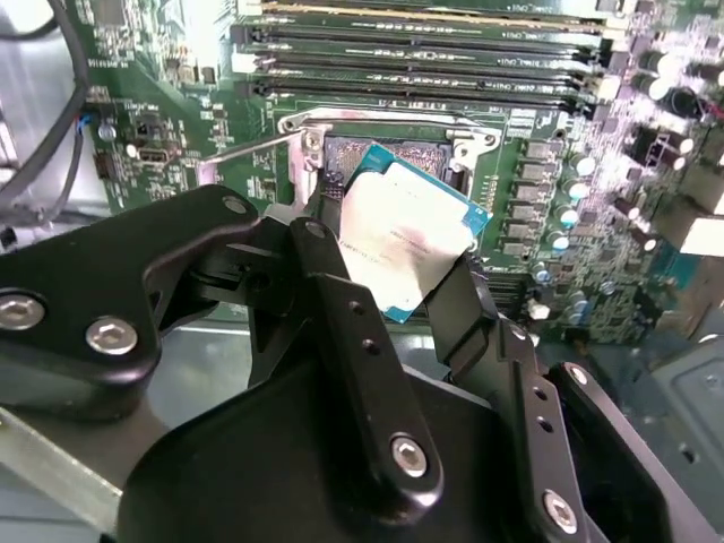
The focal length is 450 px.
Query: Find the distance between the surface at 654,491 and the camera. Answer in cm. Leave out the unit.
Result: 8.3
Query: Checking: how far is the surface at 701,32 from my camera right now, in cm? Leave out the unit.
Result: 18.2
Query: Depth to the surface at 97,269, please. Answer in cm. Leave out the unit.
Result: 7.0
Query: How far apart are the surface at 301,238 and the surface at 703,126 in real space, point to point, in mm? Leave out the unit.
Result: 202
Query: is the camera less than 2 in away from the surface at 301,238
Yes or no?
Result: no
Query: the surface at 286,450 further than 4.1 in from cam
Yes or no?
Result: no
